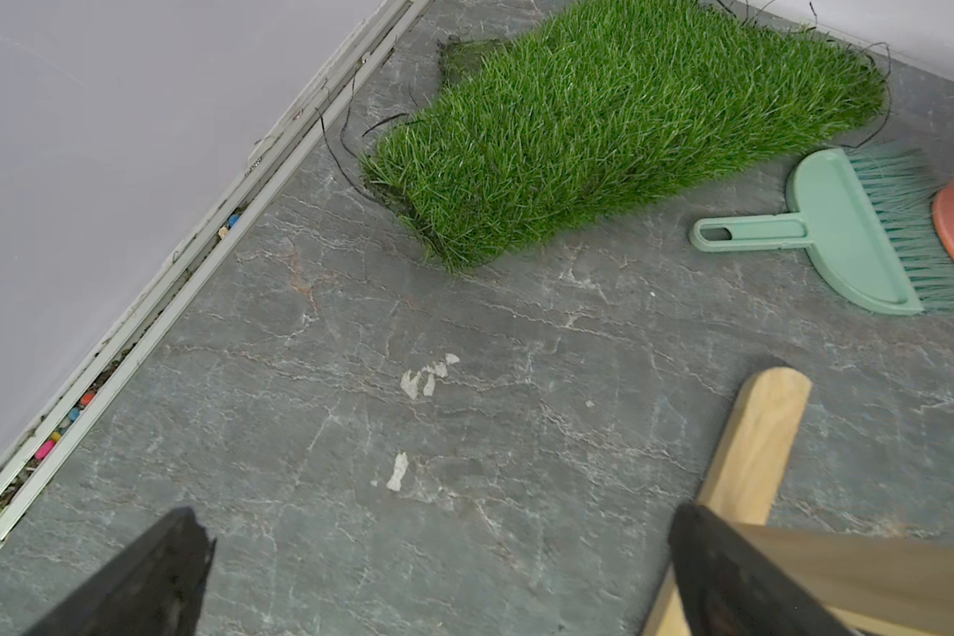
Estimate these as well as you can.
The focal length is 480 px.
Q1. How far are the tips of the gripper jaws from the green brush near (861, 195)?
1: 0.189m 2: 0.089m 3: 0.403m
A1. 3: 0.403m

